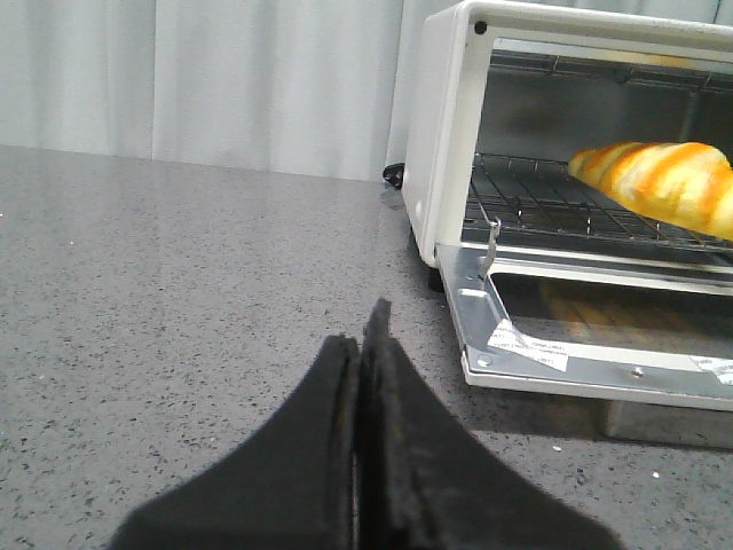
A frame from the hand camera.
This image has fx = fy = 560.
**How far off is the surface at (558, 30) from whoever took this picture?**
approximately 34.6 cm

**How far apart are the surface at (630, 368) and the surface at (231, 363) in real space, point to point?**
approximately 20.6 cm

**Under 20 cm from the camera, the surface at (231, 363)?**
no

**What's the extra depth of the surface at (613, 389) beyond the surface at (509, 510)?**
approximately 20.2 cm

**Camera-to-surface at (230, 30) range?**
approximately 70.7 cm

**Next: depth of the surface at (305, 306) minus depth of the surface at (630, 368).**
approximately 10.9 cm

